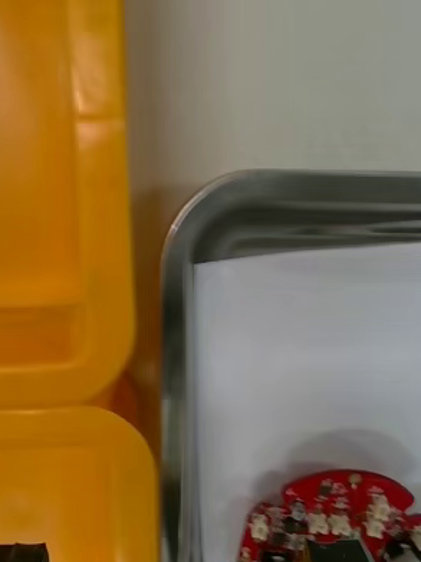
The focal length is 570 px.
Tell me which of the surface at <400, 462> and the surface at <184, 403> is more distant from the lens. surface at <400, 462>
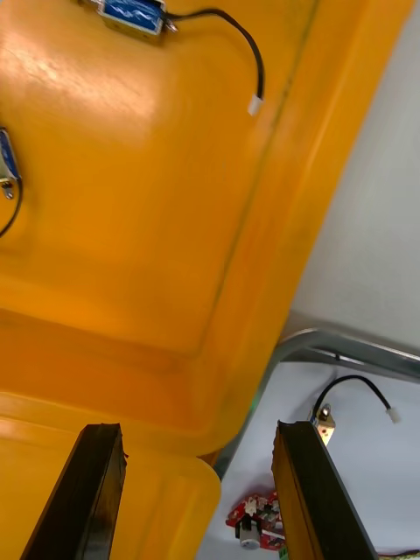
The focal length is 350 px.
Tell me which of the surface at <29, 222> and the surface at <314, 82> is more distant from the lens. surface at <29, 222>
